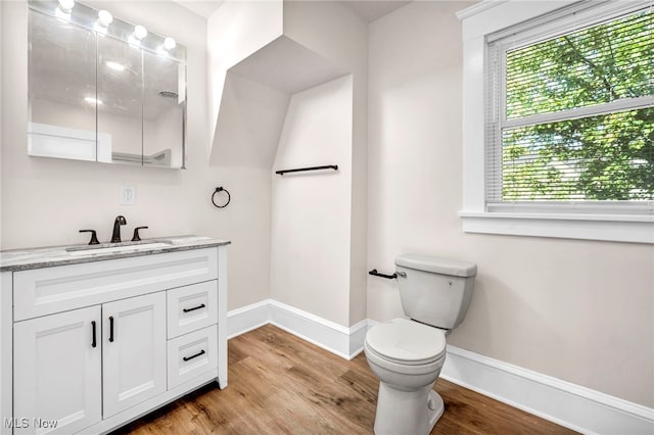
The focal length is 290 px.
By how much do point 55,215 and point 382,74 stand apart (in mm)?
2247

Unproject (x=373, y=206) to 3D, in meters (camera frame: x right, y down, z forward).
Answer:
(0.35, -0.08, 2.19)

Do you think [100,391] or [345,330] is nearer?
[100,391]

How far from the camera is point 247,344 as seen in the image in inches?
88.2

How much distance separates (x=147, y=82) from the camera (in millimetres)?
1889

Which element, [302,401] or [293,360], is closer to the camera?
[302,401]

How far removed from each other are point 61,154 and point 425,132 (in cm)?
214

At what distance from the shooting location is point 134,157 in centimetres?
182

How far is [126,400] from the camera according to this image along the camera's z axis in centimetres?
138

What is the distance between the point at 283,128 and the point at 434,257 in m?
1.64

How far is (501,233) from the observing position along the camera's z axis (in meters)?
1.61

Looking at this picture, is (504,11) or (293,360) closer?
(504,11)

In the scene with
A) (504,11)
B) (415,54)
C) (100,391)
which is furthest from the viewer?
(415,54)

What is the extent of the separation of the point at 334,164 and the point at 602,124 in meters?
1.48

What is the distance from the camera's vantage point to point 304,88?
7.58ft

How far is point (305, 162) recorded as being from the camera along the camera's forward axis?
7.73 ft

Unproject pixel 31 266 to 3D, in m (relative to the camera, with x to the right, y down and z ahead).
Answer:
(-1.16, 0.19, 1.13)

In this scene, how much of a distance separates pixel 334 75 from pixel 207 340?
195cm

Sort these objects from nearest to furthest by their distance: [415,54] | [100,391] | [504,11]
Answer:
1. [100,391]
2. [504,11]
3. [415,54]

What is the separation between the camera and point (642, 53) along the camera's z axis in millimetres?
1297

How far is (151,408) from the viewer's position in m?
1.47

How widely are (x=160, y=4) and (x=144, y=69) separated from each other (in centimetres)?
53

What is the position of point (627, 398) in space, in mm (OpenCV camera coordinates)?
(1376, 830, 1314)
